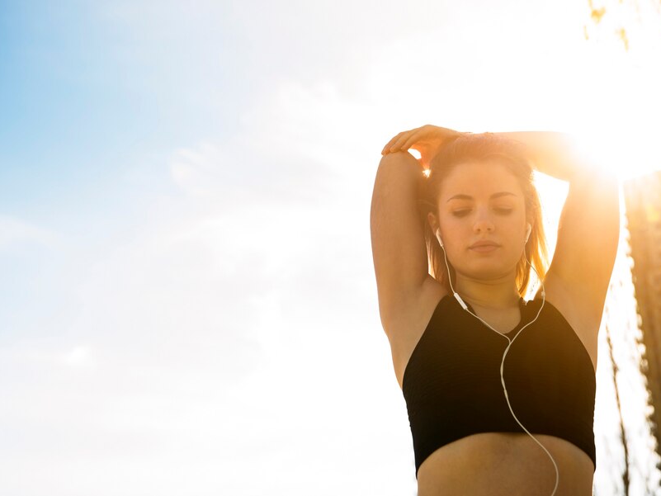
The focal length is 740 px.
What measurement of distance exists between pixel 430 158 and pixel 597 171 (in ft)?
2.06

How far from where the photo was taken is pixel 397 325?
2301 millimetres

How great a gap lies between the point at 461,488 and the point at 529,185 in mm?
1108

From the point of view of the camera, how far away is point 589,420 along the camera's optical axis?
2153mm

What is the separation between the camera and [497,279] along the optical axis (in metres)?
2.41

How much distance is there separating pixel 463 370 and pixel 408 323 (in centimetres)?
29

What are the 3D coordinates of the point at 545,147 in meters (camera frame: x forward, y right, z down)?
(2.86, 0.84, -0.39)

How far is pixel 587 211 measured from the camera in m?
2.61

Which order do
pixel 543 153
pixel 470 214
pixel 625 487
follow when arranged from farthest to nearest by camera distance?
pixel 625 487 → pixel 543 153 → pixel 470 214

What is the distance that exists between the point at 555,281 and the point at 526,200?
0.96 ft

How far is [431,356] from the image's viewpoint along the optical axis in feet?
6.92

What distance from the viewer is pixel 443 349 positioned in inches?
82.8

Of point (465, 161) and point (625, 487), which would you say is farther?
point (625, 487)

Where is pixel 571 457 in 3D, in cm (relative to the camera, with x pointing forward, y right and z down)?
(201, 66, 58)

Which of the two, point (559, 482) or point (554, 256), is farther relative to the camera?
point (554, 256)

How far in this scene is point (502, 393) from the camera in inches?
78.7

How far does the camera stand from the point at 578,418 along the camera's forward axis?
209 centimetres

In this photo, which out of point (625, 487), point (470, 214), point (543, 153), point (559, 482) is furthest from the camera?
point (625, 487)

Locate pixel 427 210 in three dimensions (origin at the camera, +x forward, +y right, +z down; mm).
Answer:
(2559, 341, -132)

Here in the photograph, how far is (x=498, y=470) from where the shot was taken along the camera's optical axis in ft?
6.28

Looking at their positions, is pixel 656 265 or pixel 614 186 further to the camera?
pixel 656 265

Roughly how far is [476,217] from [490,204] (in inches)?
3.0

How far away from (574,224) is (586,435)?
80cm
